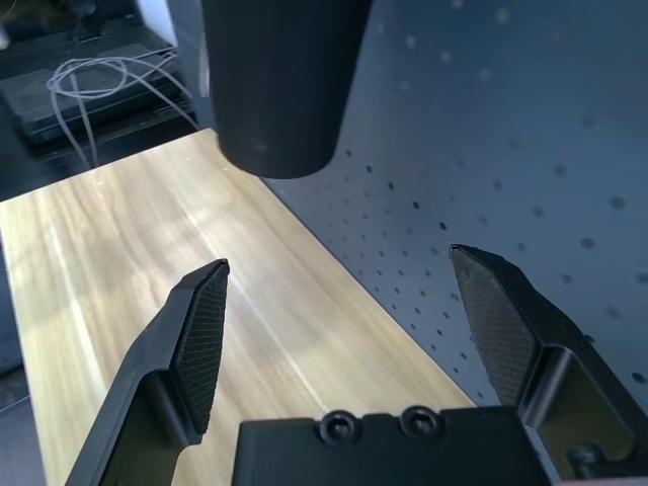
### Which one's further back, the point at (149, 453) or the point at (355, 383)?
The point at (355, 383).

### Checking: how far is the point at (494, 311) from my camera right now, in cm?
10 cm.

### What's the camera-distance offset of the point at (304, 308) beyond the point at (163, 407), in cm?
29 cm.

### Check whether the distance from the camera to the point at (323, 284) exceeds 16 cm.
Yep.

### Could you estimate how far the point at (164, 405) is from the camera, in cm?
8 cm.

